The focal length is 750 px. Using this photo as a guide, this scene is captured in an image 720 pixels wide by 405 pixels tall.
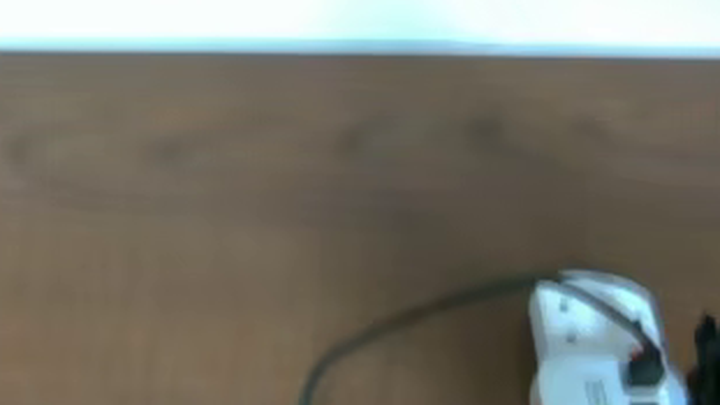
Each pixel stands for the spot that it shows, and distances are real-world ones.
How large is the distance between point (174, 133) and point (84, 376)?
18.0 cm

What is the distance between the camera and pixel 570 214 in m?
0.50

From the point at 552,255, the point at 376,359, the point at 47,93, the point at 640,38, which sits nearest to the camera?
the point at 376,359

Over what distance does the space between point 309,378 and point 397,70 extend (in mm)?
244

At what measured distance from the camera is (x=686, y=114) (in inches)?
21.62

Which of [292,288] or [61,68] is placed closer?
[292,288]

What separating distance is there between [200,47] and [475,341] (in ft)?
0.99

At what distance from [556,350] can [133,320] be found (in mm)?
241

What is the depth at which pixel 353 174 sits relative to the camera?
1.671 feet

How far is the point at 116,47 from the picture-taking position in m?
0.57

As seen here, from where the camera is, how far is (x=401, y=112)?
542 mm

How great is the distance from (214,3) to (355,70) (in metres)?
0.12

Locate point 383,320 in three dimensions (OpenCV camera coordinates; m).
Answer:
(0.012, 0.069, 0.453)

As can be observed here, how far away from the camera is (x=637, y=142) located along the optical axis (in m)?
0.53

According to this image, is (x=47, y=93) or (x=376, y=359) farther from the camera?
(x=47, y=93)

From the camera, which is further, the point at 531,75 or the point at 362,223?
the point at 531,75

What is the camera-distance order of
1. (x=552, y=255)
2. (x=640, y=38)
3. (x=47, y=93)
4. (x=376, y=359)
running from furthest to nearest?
(x=640, y=38)
(x=47, y=93)
(x=552, y=255)
(x=376, y=359)

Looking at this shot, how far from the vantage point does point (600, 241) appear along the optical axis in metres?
0.49

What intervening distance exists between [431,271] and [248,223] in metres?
0.12

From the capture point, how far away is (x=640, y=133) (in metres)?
0.54

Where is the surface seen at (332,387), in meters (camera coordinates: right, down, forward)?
(-0.017, 0.103, 0.430)

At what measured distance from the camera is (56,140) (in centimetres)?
51.6

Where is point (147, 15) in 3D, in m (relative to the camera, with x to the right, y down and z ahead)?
(-0.165, -0.145, 0.559)
